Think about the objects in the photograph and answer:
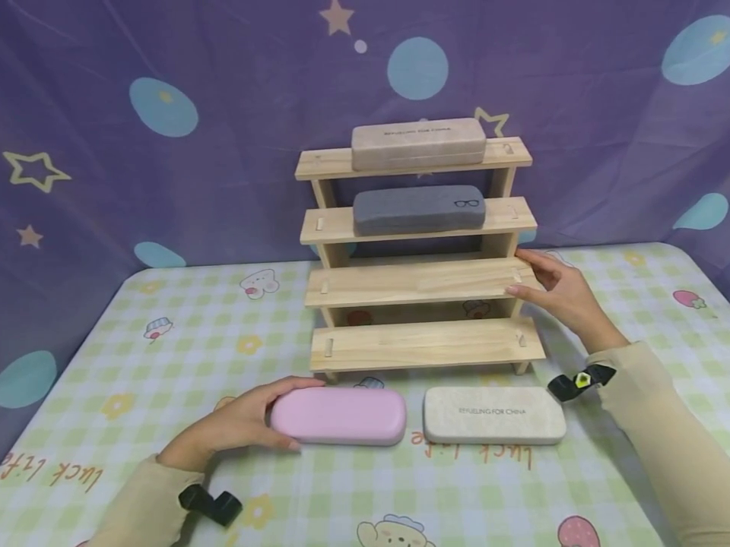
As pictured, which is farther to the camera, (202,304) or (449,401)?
(202,304)

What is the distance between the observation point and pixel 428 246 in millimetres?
640

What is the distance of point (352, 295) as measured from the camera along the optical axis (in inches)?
17.94

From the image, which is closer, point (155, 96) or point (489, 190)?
point (155, 96)

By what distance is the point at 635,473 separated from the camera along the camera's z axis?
1.220 ft

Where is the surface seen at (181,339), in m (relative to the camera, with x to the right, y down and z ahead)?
(-0.282, 0.113, 0.585)

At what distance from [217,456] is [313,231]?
0.321m

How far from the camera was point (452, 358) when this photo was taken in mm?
451

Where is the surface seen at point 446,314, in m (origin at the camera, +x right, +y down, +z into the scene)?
(0.127, 0.071, 0.556)

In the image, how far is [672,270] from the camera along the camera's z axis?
0.554 metres

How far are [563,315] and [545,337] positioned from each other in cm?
12.2

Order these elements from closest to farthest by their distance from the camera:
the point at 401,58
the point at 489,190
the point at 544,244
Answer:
the point at 401,58 < the point at 489,190 < the point at 544,244

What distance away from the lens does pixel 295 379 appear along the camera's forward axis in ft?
1.500

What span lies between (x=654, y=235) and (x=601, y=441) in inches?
16.27

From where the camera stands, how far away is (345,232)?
46.7 centimetres

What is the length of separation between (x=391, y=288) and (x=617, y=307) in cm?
36.1

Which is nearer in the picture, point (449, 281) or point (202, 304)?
point (449, 281)

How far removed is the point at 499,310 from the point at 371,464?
299mm

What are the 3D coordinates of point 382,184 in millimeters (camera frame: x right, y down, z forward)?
(26, -152, 554)

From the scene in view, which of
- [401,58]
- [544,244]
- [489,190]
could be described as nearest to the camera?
[401,58]

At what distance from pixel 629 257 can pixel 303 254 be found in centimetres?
56.0

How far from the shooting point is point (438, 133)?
427 mm

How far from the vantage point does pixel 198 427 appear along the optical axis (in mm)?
403
